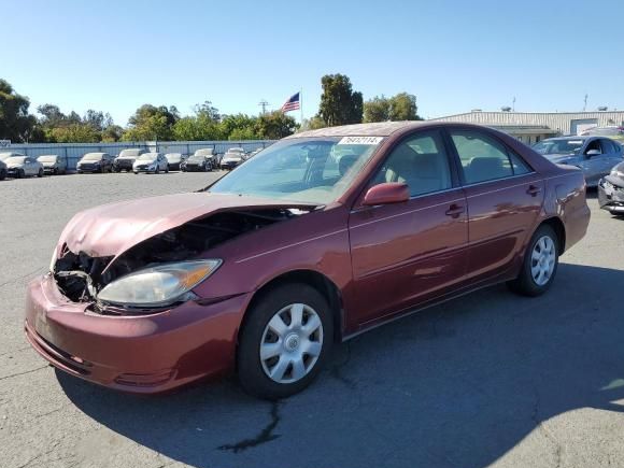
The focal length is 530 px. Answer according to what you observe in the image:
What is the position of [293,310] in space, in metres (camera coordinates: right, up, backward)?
(-0.11, -0.46, -3.16)

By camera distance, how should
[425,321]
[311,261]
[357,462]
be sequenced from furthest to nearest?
[425,321] > [311,261] > [357,462]

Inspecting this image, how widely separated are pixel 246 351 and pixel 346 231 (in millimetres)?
990

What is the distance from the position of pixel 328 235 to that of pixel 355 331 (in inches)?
28.1

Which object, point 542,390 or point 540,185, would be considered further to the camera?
point 540,185

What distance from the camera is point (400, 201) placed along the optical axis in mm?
3482

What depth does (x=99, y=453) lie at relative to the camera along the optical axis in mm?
2676

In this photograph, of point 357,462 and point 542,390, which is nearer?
point 357,462

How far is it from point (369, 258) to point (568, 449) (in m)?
1.54

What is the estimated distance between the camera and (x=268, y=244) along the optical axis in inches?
120

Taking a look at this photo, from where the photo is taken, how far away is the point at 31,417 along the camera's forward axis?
119 inches

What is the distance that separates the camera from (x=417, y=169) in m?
4.08

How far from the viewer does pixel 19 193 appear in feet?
61.8

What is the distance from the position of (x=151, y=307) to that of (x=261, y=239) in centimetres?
72

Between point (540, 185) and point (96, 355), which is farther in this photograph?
point (540, 185)

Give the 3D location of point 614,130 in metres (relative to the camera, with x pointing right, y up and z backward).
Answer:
(23.68, 8.08, -41.79)

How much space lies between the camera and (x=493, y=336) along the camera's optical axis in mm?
4148

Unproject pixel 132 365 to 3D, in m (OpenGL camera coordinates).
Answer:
(-0.93, -0.68, -2.73)

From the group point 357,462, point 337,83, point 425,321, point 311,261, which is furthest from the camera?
point 337,83

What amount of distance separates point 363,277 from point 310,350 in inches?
23.4

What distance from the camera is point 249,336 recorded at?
9.76ft

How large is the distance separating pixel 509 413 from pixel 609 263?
4.24 m

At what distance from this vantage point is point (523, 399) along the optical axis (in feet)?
10.4
